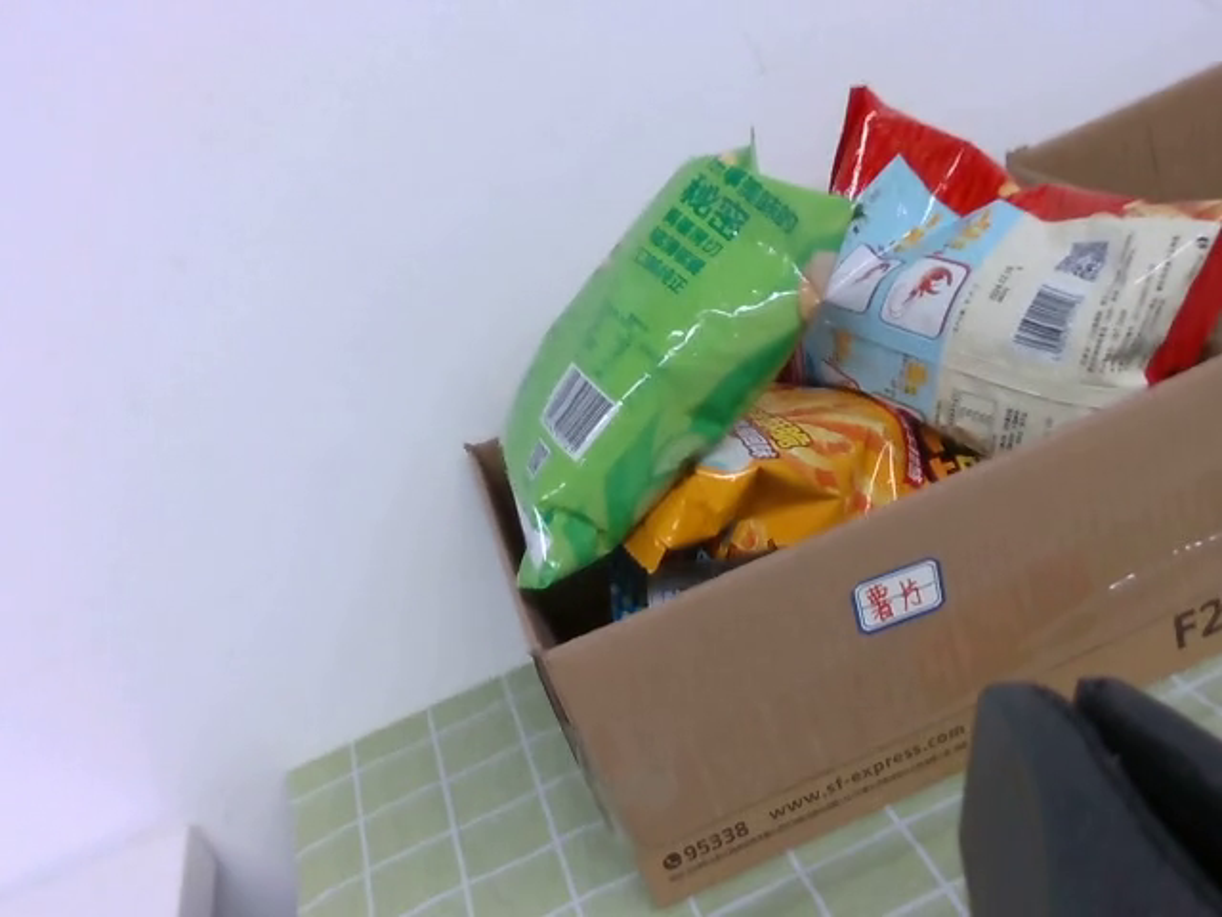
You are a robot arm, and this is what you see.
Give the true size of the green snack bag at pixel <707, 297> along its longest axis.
I'd put the green snack bag at pixel <707, 297> at 177 millimetres.
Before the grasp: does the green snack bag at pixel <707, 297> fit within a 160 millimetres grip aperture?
yes
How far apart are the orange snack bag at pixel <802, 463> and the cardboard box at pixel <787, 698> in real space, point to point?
105 millimetres or so.
